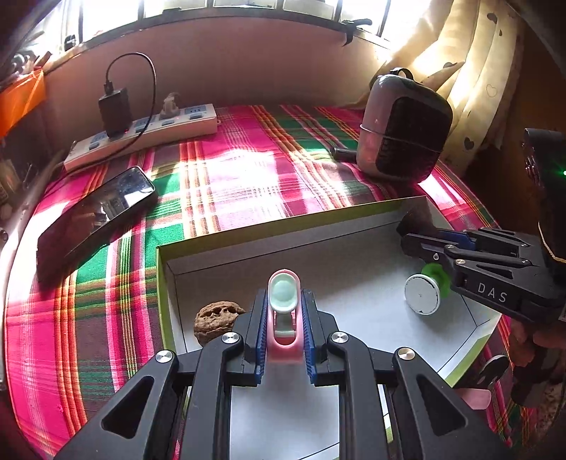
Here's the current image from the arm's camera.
please estimate depth for the surface at (325, 359)
Report lengths in millimetres. Number only.
72
Can you tell how much farther the camera is from the surface at (233, 161) than from the surface at (222, 368)? Report lengths in millimetres. Number only.
172
Along the optical axis, what's the offset from the surface at (455, 278) to the surface at (382, 165)? Report lengths in millimetres. Number only.
124
Please tell me the depth of the surface at (253, 131) as seen from the camera. Report lengths in millimetres. Number only.
289
Depth to the surface at (263, 191), please. Report lengths in millimetres. Number only.
207
